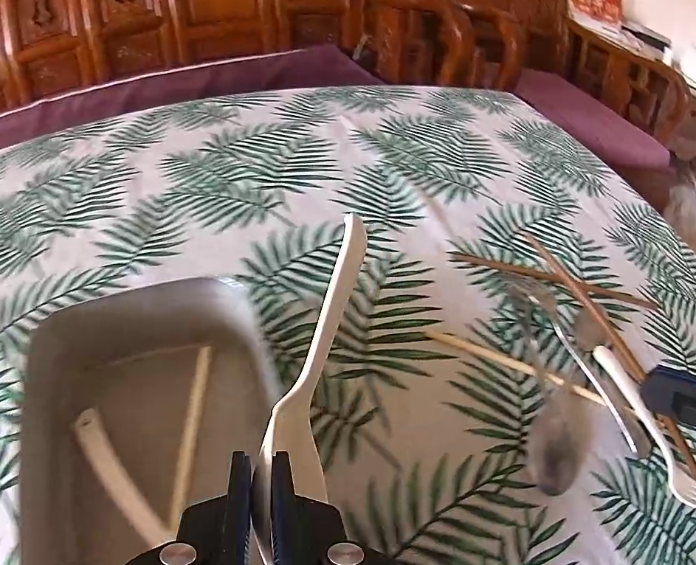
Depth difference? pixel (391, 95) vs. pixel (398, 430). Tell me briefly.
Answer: Around 376 mm deeper.
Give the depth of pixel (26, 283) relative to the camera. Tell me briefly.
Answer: Looks like 293 mm.
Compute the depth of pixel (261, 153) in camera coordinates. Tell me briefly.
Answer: Close to 451 mm.
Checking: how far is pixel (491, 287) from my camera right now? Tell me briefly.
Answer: It's about 337 mm away.
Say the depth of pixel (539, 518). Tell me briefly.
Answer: 210 mm or so.
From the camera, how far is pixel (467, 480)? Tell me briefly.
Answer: I'd say 223 mm.
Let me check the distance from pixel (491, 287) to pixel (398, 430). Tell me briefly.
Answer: The distance is about 148 mm.
